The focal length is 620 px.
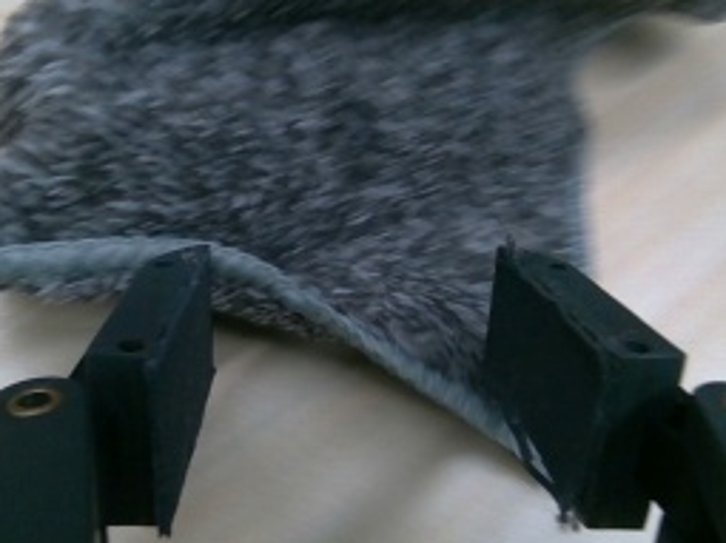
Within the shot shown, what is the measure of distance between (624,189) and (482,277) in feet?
0.22

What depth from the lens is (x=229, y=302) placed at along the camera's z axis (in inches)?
3.90

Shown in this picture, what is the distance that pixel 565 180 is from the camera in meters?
0.12

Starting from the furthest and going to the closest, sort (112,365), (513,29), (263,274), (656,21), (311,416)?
(656,21) > (513,29) > (311,416) > (263,274) > (112,365)

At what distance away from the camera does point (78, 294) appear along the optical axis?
9.5 centimetres

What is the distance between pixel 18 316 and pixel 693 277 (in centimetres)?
14.0

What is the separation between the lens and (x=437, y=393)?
10.4 cm

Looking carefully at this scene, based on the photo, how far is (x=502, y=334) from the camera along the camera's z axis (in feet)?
0.30

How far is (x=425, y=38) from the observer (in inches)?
5.43

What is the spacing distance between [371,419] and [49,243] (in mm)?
65

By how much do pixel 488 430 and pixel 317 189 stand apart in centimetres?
5.1

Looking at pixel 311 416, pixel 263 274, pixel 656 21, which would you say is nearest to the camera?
pixel 263 274

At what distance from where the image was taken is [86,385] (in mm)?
66

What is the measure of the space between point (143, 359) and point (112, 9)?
0.08 meters

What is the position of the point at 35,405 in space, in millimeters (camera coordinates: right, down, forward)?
(-36, 15, 64)

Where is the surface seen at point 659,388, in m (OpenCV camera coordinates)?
(0.033, 0.013, 0.072)

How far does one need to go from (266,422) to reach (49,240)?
0.163 feet

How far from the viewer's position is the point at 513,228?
0.11 m

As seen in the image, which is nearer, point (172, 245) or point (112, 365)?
point (112, 365)

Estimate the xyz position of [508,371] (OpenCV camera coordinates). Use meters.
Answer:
(0.020, 0.014, 0.091)

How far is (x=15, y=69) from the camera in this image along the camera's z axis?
11.3 centimetres

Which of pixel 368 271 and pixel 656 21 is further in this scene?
pixel 656 21

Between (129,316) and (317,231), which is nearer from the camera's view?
(129,316)
